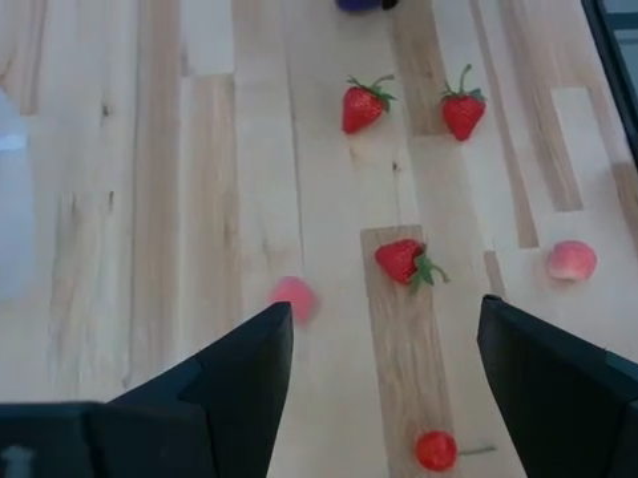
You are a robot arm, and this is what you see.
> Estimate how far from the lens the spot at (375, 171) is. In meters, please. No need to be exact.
Approximately 0.33 meters.
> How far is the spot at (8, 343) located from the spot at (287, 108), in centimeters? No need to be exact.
Approximately 26 centimeters.
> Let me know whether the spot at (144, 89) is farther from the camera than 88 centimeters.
No.
